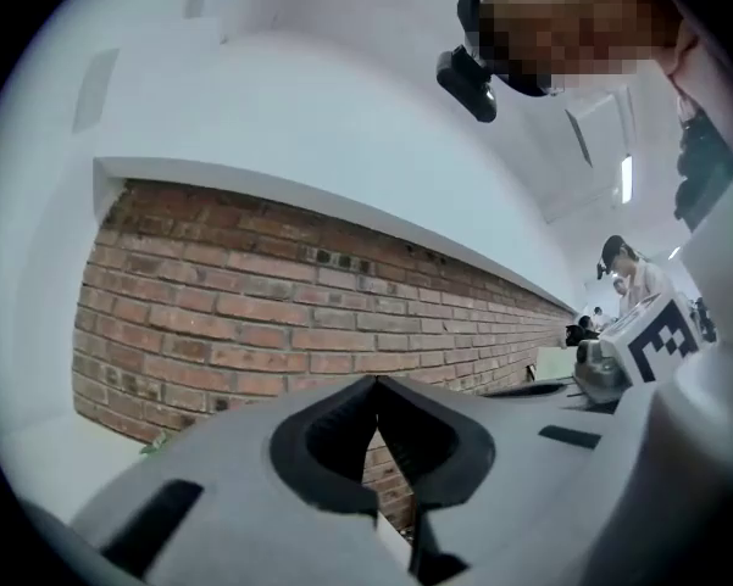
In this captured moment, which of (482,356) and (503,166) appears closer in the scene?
(482,356)

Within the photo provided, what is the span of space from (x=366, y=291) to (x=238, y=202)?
0.47 meters

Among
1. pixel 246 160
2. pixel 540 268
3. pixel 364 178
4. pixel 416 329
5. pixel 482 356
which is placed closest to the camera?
pixel 246 160

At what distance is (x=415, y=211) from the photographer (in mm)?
522

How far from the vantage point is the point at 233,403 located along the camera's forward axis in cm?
34.2

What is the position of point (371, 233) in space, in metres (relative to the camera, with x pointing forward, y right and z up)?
(0.616, 0.016, 0.207)

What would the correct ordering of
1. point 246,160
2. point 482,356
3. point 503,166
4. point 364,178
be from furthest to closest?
point 503,166, point 482,356, point 364,178, point 246,160

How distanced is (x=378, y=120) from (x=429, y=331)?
867 millimetres

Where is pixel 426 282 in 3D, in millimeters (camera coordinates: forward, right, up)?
(683, 229, 42)

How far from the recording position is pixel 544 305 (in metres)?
1.37

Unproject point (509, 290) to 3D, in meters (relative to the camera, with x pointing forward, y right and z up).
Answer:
(1.017, 0.933, 0.009)

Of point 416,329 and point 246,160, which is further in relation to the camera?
point 416,329

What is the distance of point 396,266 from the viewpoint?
635 mm

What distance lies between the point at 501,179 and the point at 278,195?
1734 mm

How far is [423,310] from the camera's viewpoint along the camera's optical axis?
64.7 centimetres

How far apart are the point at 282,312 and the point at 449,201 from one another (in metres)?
0.70

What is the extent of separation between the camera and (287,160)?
367 mm

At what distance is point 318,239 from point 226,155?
1.078 feet

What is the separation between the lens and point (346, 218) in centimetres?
51.6

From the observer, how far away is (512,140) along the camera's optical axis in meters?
1.35

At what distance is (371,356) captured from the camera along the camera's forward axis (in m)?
0.52

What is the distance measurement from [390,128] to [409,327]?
790 mm

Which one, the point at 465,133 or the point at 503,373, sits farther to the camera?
the point at 465,133
